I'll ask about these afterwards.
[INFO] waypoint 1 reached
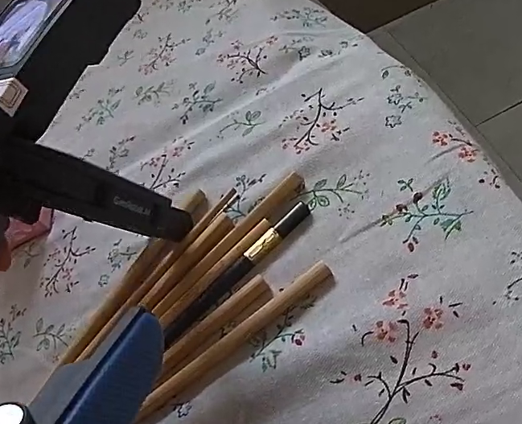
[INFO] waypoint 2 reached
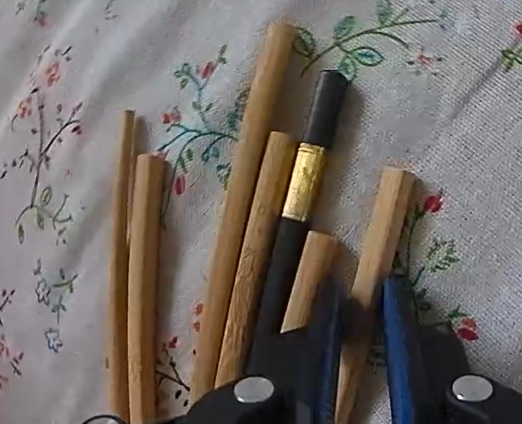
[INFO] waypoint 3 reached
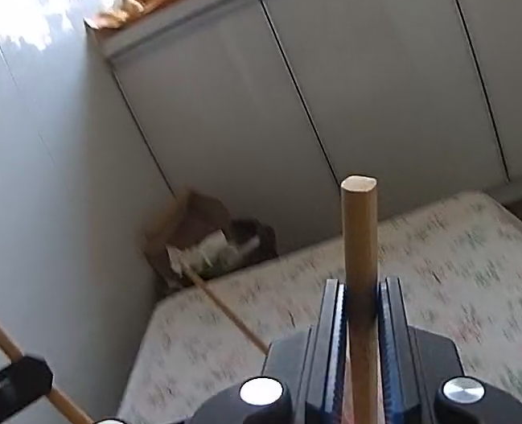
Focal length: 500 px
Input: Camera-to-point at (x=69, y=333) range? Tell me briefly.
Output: Approximately 75 centimeters.
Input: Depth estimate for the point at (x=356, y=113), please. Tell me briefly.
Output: Around 109 centimeters.
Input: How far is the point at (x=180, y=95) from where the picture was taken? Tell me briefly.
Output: Around 113 centimeters.
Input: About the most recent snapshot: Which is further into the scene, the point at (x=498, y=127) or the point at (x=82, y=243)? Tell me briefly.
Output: It's the point at (x=498, y=127).
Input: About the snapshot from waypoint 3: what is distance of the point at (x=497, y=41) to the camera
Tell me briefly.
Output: Around 96 centimeters.
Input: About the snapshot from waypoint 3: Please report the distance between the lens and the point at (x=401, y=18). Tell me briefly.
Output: 98 centimeters, roughly.
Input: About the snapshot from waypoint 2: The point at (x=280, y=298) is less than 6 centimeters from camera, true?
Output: No
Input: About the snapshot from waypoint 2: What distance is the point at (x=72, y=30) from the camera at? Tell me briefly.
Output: About 18 centimeters from the camera.
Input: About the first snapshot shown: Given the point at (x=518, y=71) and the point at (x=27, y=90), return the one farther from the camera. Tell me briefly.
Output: The point at (x=518, y=71) is the farther one.
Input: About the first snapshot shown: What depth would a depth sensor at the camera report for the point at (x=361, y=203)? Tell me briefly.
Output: That's 25 centimeters.
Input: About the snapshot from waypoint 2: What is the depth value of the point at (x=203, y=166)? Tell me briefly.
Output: I'd say 15 centimeters.
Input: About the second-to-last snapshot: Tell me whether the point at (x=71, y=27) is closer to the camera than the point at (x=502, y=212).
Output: No
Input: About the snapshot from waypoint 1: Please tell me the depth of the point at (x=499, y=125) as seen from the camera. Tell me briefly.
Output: Maybe 61 centimeters.
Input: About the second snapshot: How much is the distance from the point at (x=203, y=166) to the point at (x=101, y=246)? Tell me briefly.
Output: roughly 5 centimeters
